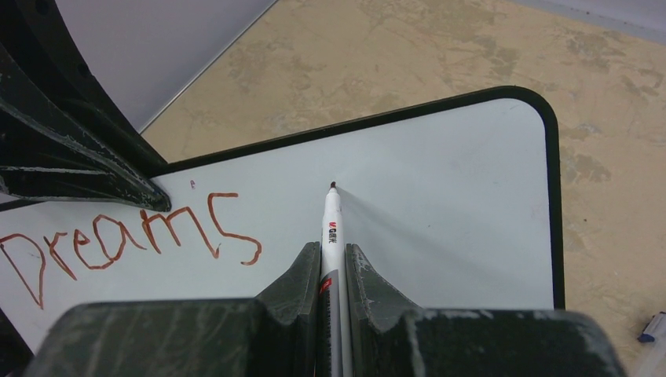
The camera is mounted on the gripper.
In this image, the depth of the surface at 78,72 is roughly 17.9 cm.
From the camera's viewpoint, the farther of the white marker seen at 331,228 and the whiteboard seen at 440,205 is the whiteboard.
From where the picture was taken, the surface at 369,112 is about 47.0 cm away.
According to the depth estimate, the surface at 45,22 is 16.4 cm from the camera.
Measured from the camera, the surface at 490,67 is 44.1 cm away.
